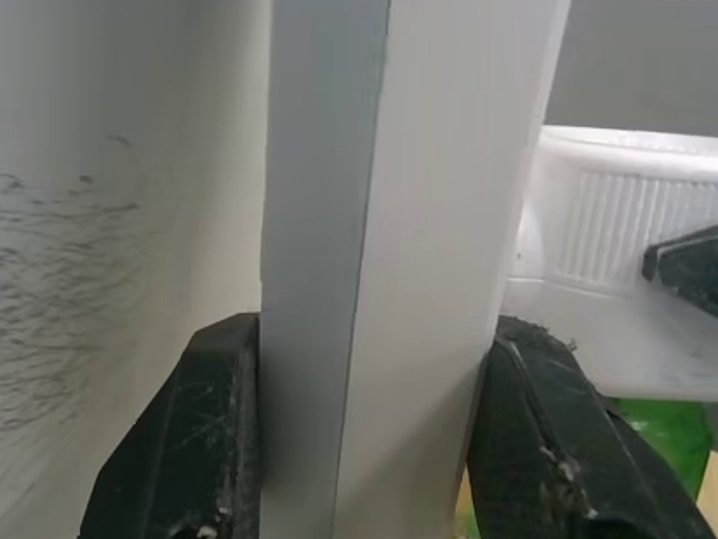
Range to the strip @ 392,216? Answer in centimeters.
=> The strip @ 392,216 sits about 7.1 cm away.
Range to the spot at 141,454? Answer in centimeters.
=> The spot at 141,454 sits about 6.6 cm away.
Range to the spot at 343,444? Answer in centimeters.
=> The spot at 343,444 sits about 8.1 cm away.
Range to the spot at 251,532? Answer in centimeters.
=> The spot at 251,532 sits about 7.3 cm away.
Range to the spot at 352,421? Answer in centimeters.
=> The spot at 352,421 sits about 8.0 cm away.
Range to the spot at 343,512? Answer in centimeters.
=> The spot at 343,512 sits about 8.6 cm away.
